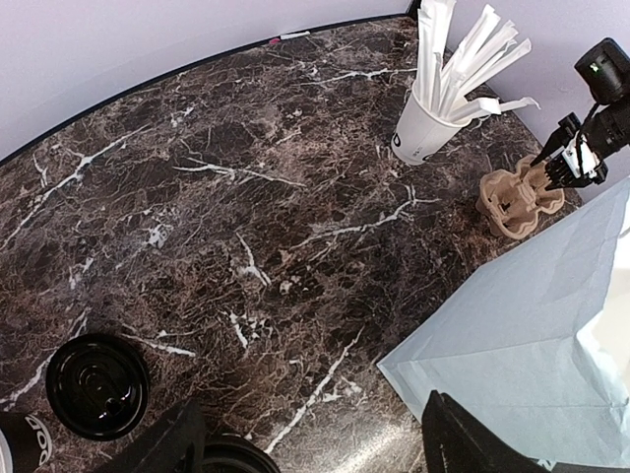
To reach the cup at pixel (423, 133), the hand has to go right.
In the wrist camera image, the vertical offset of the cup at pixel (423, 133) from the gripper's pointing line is 4.6 centimeters up.
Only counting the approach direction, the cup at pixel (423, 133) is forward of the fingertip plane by 36.1 centimeters.
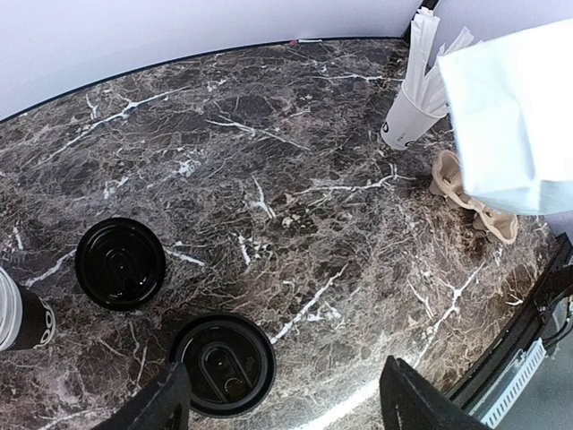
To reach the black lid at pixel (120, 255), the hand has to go left.
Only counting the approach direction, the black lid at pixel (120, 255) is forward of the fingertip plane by 16.9 centimeters.
